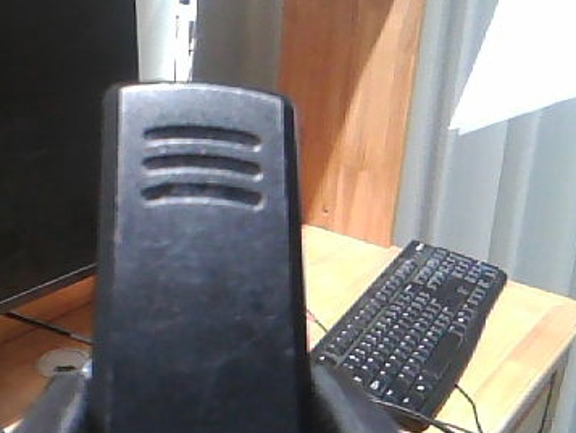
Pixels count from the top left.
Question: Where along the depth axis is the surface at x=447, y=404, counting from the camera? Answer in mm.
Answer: 905

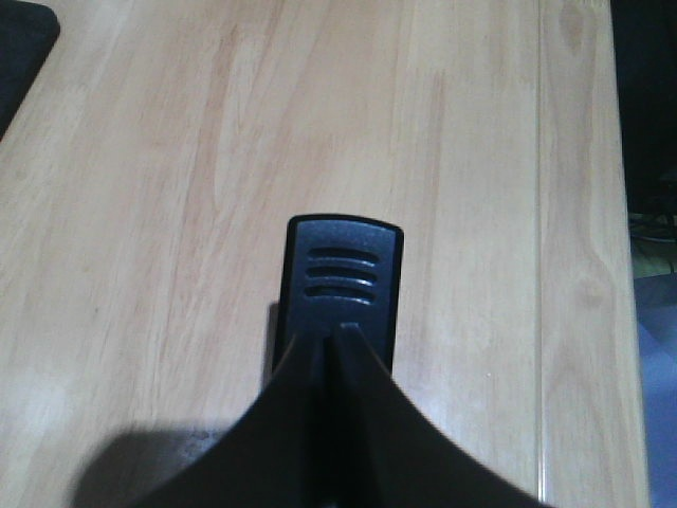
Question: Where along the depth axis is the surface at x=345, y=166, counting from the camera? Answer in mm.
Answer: 249

